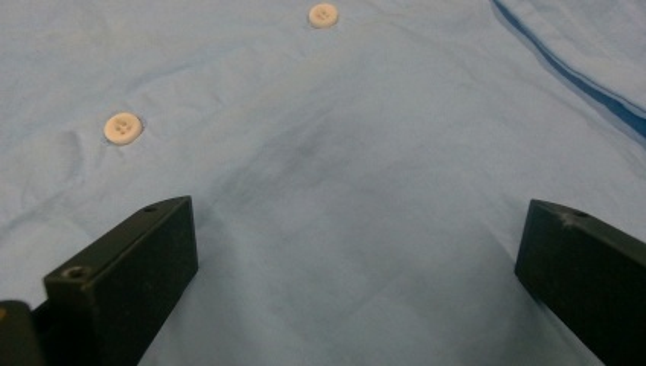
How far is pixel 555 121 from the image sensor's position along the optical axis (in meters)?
0.11

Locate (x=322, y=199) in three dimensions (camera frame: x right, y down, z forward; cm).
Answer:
(0.0, 0.5, 10.1)

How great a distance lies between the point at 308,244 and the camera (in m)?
0.10

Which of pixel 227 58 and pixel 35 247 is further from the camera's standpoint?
pixel 227 58

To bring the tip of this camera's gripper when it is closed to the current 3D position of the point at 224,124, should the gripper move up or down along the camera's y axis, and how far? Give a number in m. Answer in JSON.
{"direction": "up", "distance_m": 0.026}

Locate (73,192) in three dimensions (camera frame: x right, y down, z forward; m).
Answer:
(-0.076, 0.003, 0.101)

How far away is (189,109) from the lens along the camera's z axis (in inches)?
4.53

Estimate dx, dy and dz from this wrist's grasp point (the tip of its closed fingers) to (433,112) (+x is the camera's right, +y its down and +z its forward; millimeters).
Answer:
(29, -31, 2)

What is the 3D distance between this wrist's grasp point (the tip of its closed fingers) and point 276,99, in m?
0.04

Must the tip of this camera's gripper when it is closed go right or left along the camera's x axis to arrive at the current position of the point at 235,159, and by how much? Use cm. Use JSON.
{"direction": "left", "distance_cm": 3.7}

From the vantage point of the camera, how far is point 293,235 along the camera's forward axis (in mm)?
97

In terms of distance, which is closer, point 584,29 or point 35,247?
point 35,247

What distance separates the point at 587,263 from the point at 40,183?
143 mm

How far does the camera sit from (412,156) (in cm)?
10.7

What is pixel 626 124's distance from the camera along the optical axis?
0.11m

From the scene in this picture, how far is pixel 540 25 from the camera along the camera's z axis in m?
0.13

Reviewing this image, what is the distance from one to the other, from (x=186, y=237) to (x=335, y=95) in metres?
0.07

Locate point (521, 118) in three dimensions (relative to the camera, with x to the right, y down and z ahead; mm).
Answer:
(68, -22, 113)

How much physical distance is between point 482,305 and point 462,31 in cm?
10.3

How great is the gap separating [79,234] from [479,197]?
11.6 cm

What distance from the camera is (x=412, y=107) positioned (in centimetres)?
11.5

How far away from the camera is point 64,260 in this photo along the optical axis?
0.273 ft

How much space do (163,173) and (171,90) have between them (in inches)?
1.34
